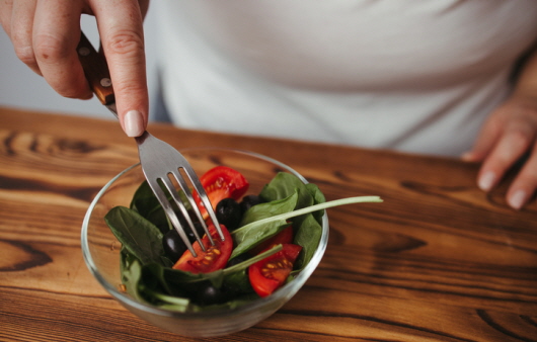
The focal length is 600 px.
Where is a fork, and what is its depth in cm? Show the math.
Pixel: (154, 156)
Edge pixels: (79, 43), (213, 243)
Size in pixels = sqrt((213 - 79)**2 + (243 - 43)**2) = 241 px
Physical size ~ 14.0 cm
Depth = focal length * physical size / size in pixels = 600 * 14.0 / 241 = 34.9 cm
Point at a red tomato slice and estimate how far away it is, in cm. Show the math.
Pixel: (209, 255)
Edge pixels: (182, 270), (230, 238)
Size in pixels = sqrt((230 - 182)**2 + (270 - 238)**2) = 58 px
Physical size ~ 3.1 cm
Depth = focal length * physical size / size in pixels = 600 * 3.1 / 58 = 32.1 cm
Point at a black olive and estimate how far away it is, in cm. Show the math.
Pixel: (211, 295)
Edge pixels: (196, 295), (229, 295)
Size in pixels = 229 - 196 = 33 px
Physical size ~ 1.7 cm
Depth = focal length * physical size / size in pixels = 600 * 1.7 / 33 = 30.9 cm
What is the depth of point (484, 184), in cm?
47.2
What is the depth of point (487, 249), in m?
0.408
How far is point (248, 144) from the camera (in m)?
0.496
